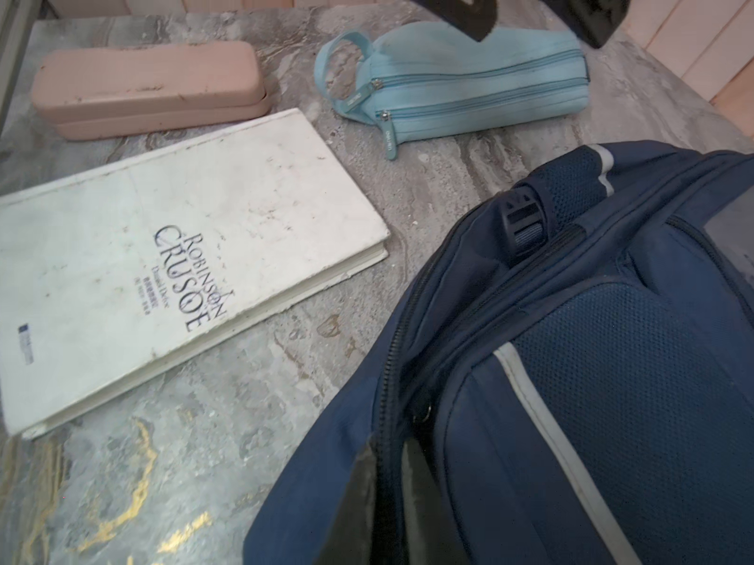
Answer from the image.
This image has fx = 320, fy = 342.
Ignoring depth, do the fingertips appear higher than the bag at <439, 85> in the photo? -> no
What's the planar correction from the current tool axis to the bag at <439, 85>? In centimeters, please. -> 4.8 cm right, 10.2 cm up
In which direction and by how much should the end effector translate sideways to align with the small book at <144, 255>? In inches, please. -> 5.8 in left
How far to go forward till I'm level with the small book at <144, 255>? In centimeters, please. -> 11.8 cm
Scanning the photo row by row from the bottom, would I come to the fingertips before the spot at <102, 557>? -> no
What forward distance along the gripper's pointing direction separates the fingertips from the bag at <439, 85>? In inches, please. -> 9.8 in
